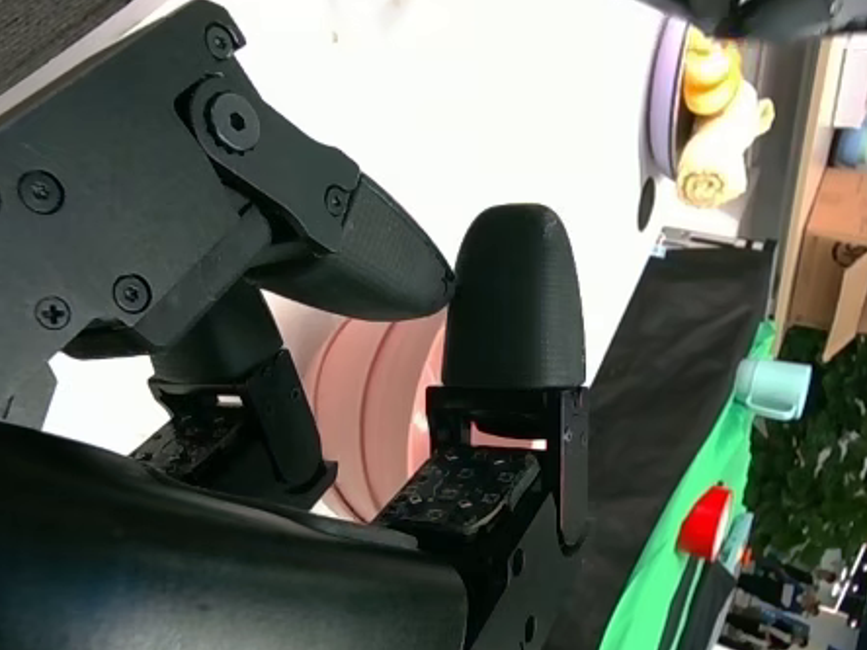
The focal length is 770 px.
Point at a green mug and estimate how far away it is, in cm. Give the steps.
Location: (772, 387)
Opposite edges: (737, 381), (808, 395)
Apparent size = √((808 − 737)² + (395 − 381)²) = 72 px
True size ≈ 9.5 cm
Distance from the camera = focal length × true size ÷ apparent size = 770 × 9.5 ÷ 72 = 101.6 cm
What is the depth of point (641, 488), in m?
0.991
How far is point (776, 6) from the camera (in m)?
0.268
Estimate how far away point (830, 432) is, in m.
3.694
